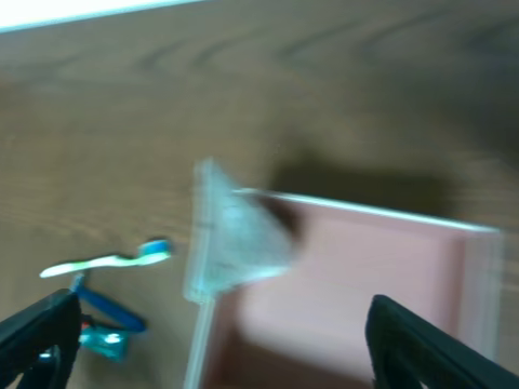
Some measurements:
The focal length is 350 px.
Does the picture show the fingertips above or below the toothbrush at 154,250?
In the picture, the fingertips are below the toothbrush at 154,250.

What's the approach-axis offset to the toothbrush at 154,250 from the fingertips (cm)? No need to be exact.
29 cm or so.

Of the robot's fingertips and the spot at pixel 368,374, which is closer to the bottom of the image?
The spot at pixel 368,374 is closer to the bottom edge than the robot's fingertips.

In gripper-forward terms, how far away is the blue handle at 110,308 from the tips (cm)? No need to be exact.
26 cm more.

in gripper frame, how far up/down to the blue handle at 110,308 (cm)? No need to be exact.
Move 24 cm down.

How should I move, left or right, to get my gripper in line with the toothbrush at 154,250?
For the toothbrush at 154,250, it's left.

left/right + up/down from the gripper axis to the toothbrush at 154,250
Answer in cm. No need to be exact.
You'd move 8 cm left and 17 cm down.

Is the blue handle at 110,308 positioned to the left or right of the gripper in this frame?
Left, judging by the image.

